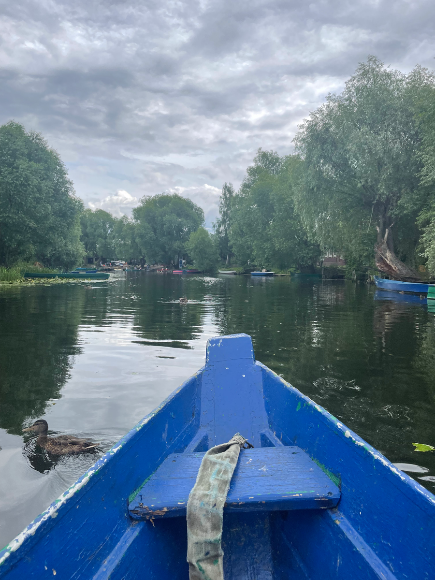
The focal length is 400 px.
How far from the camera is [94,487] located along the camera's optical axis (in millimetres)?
1852

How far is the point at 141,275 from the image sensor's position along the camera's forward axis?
56812 millimetres

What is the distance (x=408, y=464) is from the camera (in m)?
3.71

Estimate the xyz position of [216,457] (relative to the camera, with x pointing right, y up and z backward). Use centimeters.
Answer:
(0, -102, -245)

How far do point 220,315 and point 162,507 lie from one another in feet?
39.3

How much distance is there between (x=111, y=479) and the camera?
199 cm

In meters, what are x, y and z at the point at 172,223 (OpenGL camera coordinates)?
(-8.66, 12.74, -77.00)

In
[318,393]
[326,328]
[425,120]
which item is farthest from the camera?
[425,120]

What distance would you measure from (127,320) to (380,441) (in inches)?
388

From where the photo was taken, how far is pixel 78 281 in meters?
34.4

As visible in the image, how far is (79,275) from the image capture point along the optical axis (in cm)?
3638

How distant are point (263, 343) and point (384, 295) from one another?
52.5ft

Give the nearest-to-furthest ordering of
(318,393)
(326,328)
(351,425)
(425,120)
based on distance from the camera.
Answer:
1. (351,425)
2. (318,393)
3. (326,328)
4. (425,120)

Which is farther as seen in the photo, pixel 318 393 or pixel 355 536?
pixel 318 393

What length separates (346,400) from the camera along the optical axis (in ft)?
18.0

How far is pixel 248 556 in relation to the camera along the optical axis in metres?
2.18

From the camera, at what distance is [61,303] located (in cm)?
1691

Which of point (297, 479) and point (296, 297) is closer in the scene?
point (297, 479)

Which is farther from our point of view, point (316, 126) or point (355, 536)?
point (316, 126)

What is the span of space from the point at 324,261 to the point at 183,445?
71233 millimetres

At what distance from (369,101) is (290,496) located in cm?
2723

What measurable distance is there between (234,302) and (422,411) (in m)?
13.7

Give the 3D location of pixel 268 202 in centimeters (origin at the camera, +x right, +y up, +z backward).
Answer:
(700, 1187, -5466)
